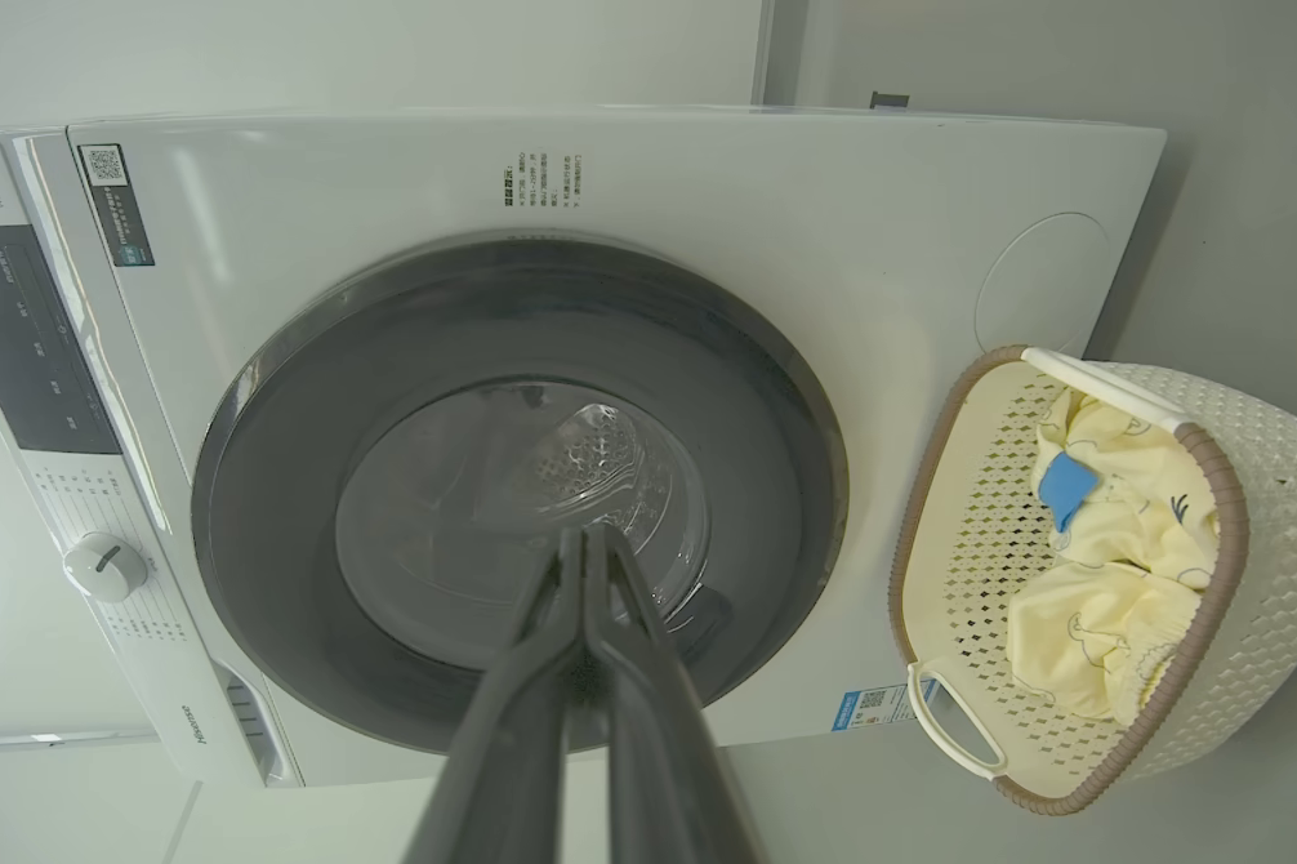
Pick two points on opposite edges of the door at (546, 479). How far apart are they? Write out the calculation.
Actual size ≈ 43.6 cm
Opposite edges: (195, 545), (836, 425)
Size in pixels = √((836 − 195)² + (545 − 425)²) = 652 px
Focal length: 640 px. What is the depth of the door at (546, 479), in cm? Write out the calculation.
Depth = focal length × actual size / size in pixels = 640 × 43.6 / 652 = 42.8 cm
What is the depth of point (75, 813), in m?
1.16
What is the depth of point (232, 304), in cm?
37.7
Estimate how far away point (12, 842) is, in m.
1.10
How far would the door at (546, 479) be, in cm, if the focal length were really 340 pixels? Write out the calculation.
Depth = focal length × actual size / size in pixels = 340 × 43.6 / 652 = 22.7 cm
